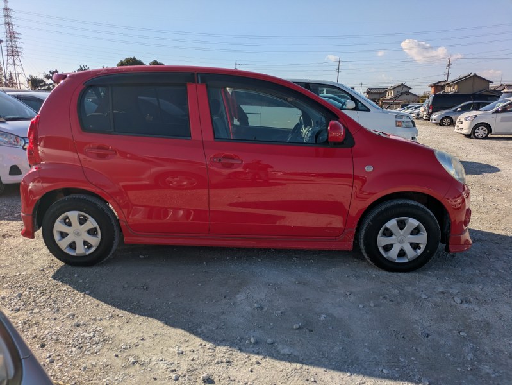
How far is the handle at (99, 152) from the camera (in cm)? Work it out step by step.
Edges: (85, 151), (117, 152)
Physical span: about 22.6 cm
Span in pixels = sqrt((117 - 85)^2 + (152 - 151)^2) = 32 px
Focal length: about 370 px
Distance from the camera = focal length * physical span / span in pixels = 370 * 22.6 / 32 = 261.3 cm
